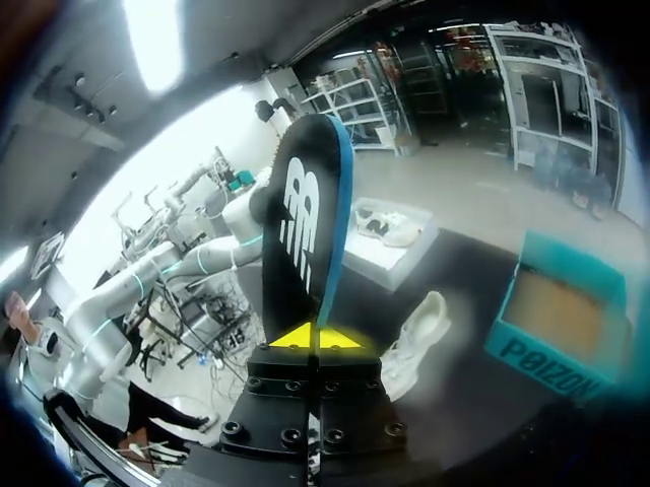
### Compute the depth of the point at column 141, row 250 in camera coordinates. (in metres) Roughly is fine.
1.35 m.

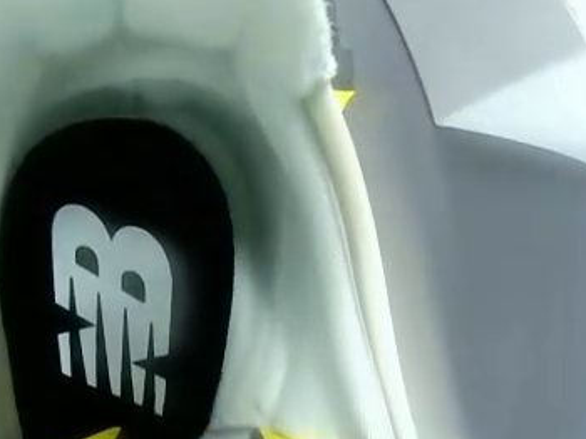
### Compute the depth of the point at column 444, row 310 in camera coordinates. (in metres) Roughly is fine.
0.16 m.

